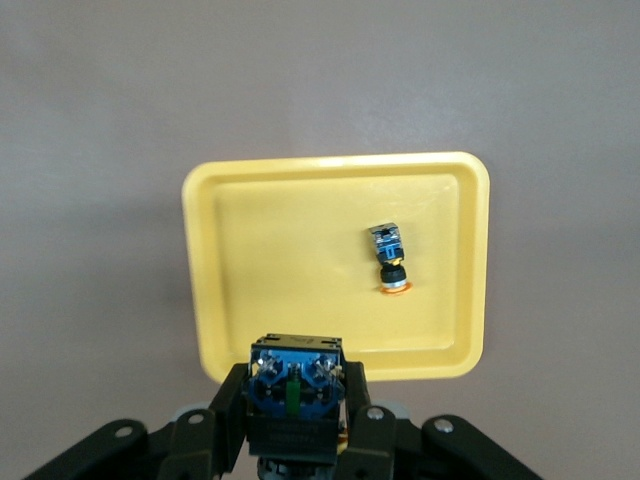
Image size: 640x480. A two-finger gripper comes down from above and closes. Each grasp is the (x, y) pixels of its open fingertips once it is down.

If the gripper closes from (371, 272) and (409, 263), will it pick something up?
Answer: Yes

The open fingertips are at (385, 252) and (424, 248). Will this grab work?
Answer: No

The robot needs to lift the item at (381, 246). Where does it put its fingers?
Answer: [[367, 262], [410, 251]]

